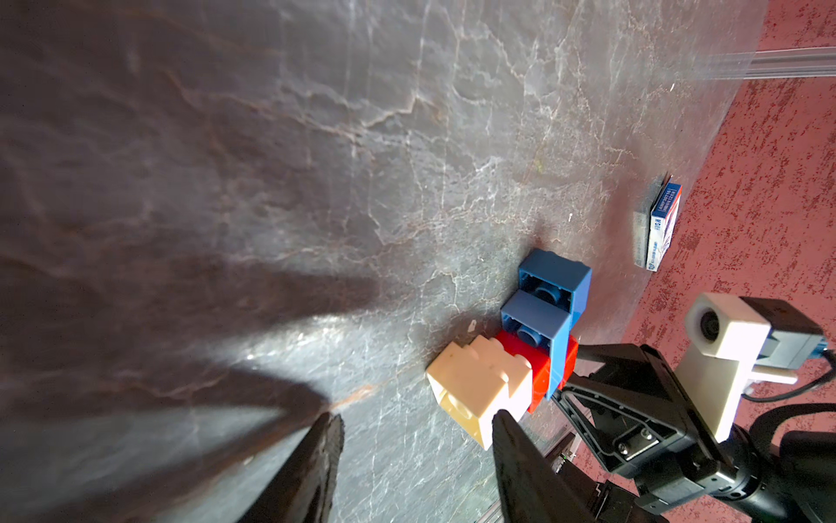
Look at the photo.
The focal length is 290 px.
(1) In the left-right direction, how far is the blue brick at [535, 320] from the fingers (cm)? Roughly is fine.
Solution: Right: 7 cm.
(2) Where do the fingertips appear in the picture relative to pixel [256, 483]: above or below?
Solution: Above.
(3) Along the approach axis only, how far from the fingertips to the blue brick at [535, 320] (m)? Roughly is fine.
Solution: 0.07 m.
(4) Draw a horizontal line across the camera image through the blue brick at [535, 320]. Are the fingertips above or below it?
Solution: Below.
